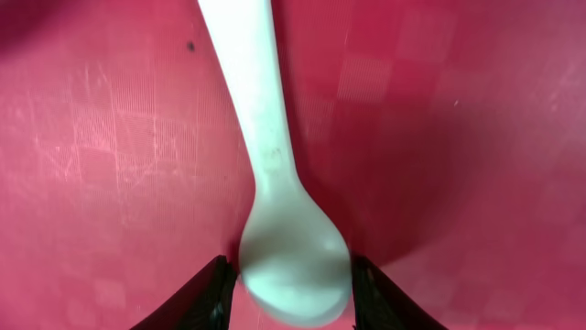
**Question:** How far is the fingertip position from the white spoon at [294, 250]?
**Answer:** 0.9 centimeters

